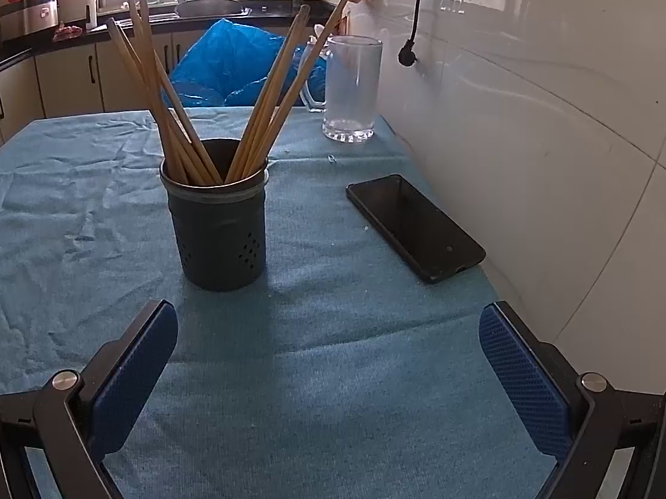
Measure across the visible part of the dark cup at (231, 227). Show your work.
True span ≈ 7.0 cm
Opposite edges: (173, 226), (264, 229)
Apparent span = √((264 − 173)² + (229 − 226)²) = 91 px
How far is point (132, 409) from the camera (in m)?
0.07
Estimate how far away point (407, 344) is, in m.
0.25
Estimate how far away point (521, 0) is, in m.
0.38
